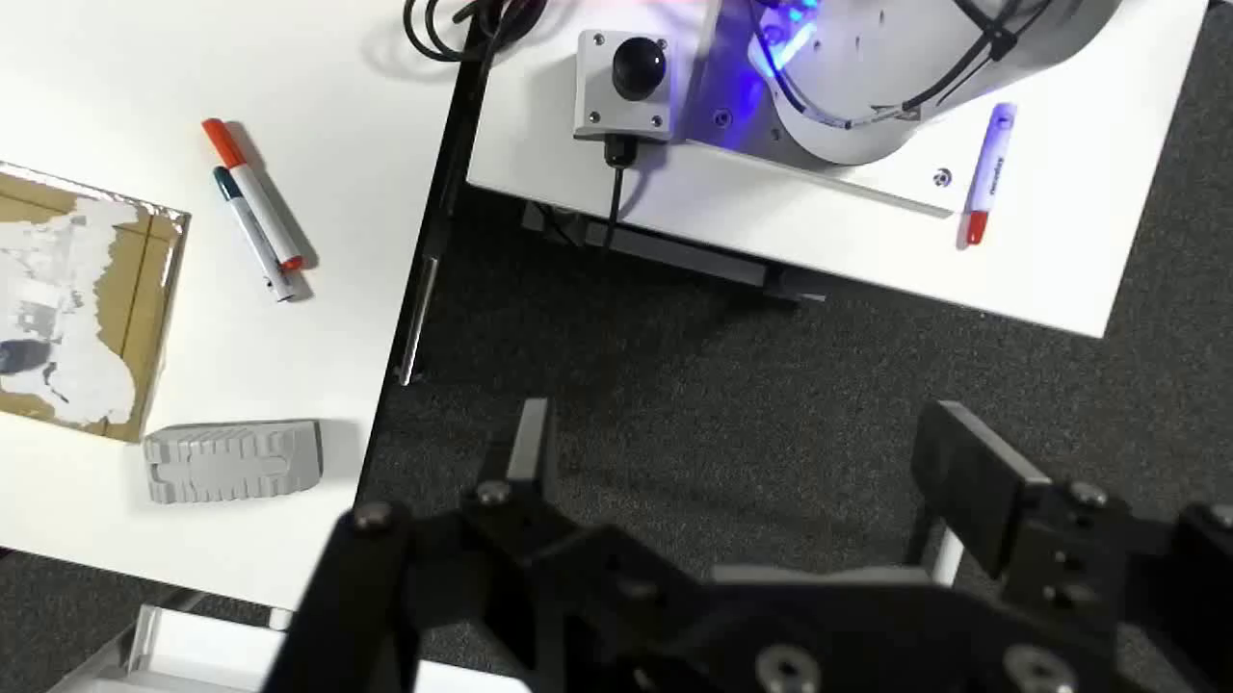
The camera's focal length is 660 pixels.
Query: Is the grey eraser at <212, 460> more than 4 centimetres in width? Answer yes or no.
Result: yes
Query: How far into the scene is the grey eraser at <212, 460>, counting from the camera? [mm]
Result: Maybe 541 millimetres.
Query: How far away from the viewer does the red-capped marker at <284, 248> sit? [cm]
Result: 56 centimetres.
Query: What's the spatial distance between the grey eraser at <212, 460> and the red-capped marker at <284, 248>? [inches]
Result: Roughly 7 inches in a straight line.
